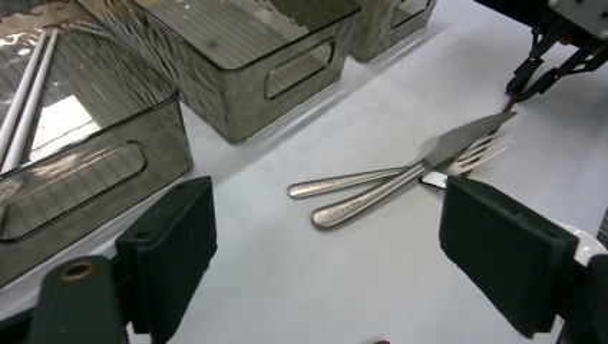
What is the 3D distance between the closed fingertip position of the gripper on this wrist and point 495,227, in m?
0.054

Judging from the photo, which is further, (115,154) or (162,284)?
(115,154)

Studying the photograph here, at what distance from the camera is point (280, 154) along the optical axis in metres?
0.267

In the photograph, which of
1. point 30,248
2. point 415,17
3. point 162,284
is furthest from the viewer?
point 415,17

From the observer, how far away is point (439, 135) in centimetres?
30.4

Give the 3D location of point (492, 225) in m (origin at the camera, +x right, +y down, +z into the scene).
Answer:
(0.047, 0.013, 0.076)

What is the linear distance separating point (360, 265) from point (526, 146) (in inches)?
8.81

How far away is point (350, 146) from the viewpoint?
28.1 centimetres

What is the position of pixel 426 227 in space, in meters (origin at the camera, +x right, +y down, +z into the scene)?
(0.096, 0.043, 0.243)

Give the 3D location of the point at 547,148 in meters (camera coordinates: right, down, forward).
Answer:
(0.246, -0.024, 0.311)

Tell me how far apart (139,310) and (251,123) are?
0.206 m

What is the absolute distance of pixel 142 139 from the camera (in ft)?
0.614

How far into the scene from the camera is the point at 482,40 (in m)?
0.419

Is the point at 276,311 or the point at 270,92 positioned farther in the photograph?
the point at 270,92

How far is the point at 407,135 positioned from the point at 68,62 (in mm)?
336

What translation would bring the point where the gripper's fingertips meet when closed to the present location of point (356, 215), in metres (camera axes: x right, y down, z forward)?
(0.031, 0.026, 0.127)

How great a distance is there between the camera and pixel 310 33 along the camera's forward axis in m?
0.241

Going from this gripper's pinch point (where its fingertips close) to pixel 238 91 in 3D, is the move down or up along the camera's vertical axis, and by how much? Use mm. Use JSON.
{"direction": "up", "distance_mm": 65}

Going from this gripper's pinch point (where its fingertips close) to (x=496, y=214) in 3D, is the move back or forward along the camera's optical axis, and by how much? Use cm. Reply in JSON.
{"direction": "back", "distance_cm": 3.9}

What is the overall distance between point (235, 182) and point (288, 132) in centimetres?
7.0

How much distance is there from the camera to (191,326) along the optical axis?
18.5 centimetres

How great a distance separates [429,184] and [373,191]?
1.95 inches

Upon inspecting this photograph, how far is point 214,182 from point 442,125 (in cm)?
22.8

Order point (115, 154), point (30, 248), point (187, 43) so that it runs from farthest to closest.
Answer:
point (115, 154) → point (187, 43) → point (30, 248)

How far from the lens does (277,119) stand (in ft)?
0.948

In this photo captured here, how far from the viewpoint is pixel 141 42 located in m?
0.277
